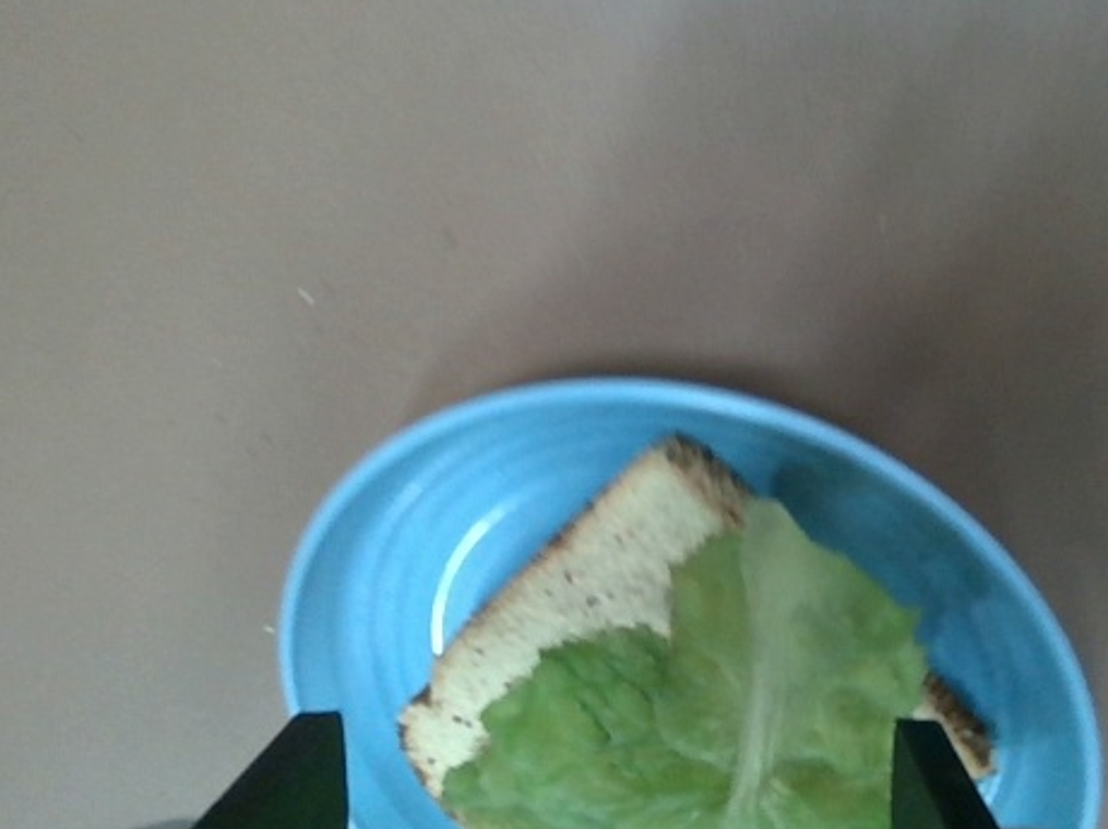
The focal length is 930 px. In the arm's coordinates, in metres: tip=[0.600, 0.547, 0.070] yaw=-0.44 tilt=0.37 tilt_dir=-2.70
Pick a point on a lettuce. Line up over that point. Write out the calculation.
Lettuce: at (674, 798)
Where the gripper would land: (688, 587)
Offset right in the image ≈ -0.002 m
Offset up in the image ≈ -0.056 m
Image right, in the arm's axes = (cos(yaw), sin(yaw)) = (cos(-0.44), sin(-0.44)) = (0.905, -0.426)
Image up, in the arm's axes = (-sin(yaw), cos(yaw)) = (0.426, 0.905)
Move = offset right · image right + offset up · image up = -0.002 · (0.905, -0.426) + (-0.056) · (0.426, 0.905) = (-0.026, -0.050) m
Target = tip + move = (0.600, 0.547) + (-0.026, -0.050) = (0.574, 0.497) m
Length of the move = √((-0.026)² + (-0.050)²) = 0.056 m
Lined up to begin with (within 0.02 m)? 0.056 ≥ 0.02, so no
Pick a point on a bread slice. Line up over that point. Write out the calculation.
Bread slice: at (599, 577)
Where the gripper would land: (688, 587)
Offset right in the image ≈ -0.022 m
Offset up in the image ≈ -0.003 m
Image right, in the arm's axes = (cos(yaw), sin(yaw)) = (cos(-0.44), sin(-0.44)) = (0.905, -0.426)
Image up, in the arm's axes = (-sin(yaw), cos(yaw)) = (0.426, 0.905)
Move = offset right · image right + offset up · image up = -0.022 · (0.905, -0.426) + (-0.003) · (0.426, 0.905) = (-0.021, 0.007) m
Target = tip + move = (0.600, 0.547) + (-0.021, 0.007) = (0.579, 0.554) m
Length of the move = √((-0.021)² + 0.007²) = 0.022 m
Lined up to begin with (within 0.02 m)? 0.022 ≥ 0.02, so no
